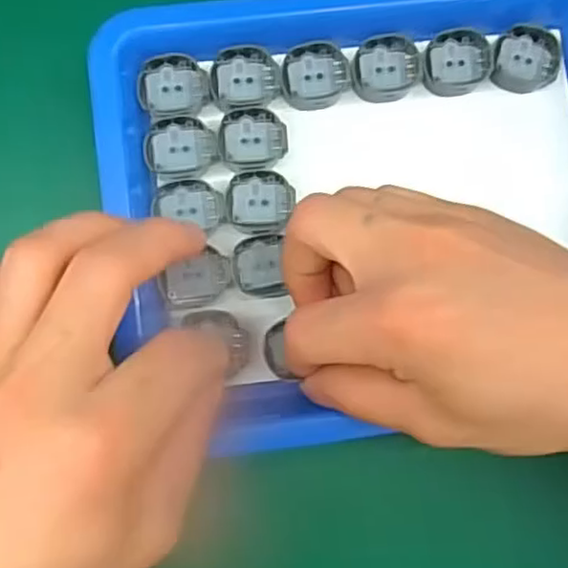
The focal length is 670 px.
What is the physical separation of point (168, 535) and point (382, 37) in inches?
8.22

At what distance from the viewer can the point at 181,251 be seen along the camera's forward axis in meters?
0.227

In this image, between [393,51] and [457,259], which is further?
[393,51]

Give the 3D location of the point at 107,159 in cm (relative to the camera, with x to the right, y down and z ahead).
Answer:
(-6.8, -4.8, 25.6)

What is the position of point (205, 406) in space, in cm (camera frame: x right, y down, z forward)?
(-2.6, 4.1, 22.6)

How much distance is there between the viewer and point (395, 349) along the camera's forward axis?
7.91 inches

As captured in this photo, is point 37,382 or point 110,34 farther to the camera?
point 110,34

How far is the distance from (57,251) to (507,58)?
20.5cm

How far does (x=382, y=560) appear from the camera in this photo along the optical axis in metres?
0.291

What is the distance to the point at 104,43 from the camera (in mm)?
257

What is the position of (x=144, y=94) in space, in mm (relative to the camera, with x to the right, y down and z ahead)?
(-57, -78, 272)

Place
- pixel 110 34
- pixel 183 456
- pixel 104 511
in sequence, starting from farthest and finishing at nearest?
pixel 110 34
pixel 183 456
pixel 104 511

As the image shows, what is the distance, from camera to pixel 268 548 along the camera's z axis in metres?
0.287

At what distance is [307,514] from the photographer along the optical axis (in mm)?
289

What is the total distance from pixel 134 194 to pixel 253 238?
0.053m

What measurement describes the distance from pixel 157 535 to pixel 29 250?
0.314ft

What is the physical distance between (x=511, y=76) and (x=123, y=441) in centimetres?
22.0

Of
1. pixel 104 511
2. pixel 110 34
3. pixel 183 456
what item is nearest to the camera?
pixel 104 511

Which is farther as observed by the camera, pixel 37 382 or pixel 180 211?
pixel 180 211

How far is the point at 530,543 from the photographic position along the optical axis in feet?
0.929

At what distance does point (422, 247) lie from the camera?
20.5 centimetres

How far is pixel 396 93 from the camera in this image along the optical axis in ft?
0.926

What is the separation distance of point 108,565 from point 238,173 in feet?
0.497
